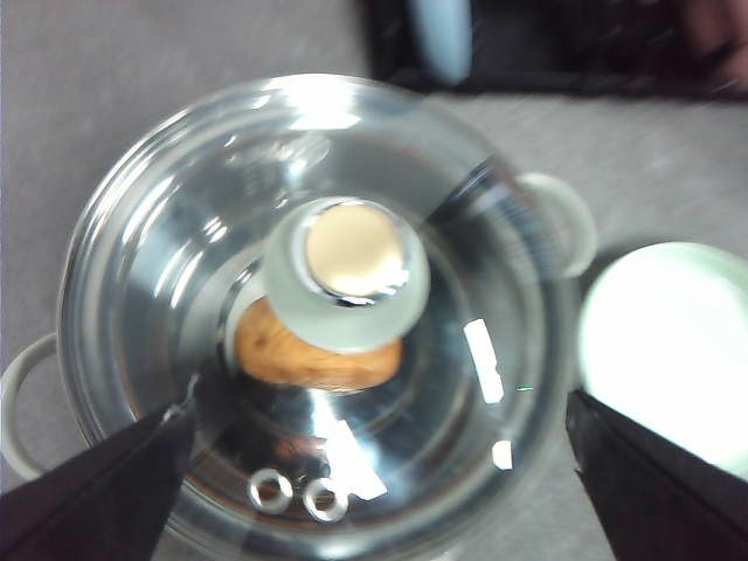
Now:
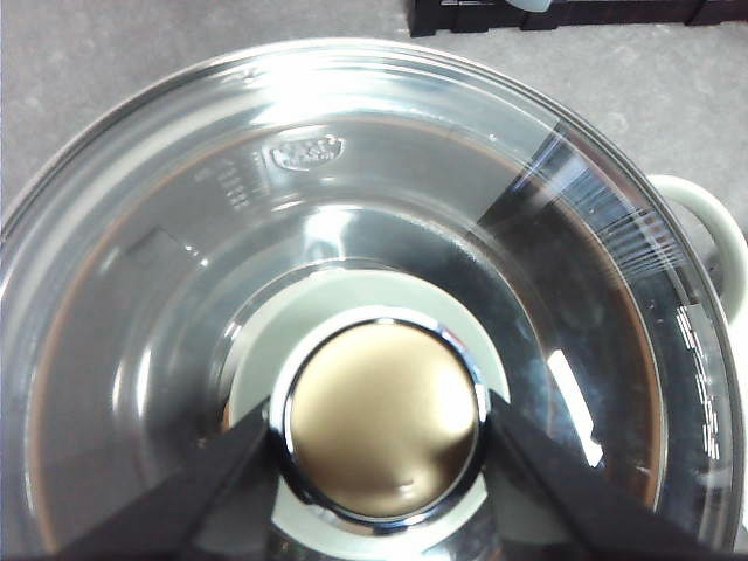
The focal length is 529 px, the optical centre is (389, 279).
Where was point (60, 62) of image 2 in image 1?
[101, 104]
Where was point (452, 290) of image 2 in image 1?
hidden
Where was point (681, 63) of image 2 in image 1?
[570, 124]
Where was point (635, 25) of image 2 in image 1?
[535, 96]
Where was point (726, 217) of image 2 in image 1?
[573, 204]
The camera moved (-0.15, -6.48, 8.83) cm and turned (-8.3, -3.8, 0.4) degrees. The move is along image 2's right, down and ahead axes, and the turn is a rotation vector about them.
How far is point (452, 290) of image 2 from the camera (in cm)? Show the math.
Match in image 1: hidden, so can't triangulate
Depth ≈ 25.3 cm
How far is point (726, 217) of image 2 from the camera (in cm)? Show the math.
Match in image 1: (573, 204)
Lens distortion: small
With the camera's turn undone = (573, 204) rotated by (8.3, 3.8, -0.4) degrees = (619, 119)
Parallax in x = 619 − 726 = -107 px
Pixels from centre = 619 − 389 = 230 px
Depth = (focal length × move right − pixels from centre × move ahead) / parallax = (529 × (-0.15) − 230 × 8.83) / (-107) = (-79.35 − 2030.9) / (-107) = -2110.25 / (-107) = 19.7 cm
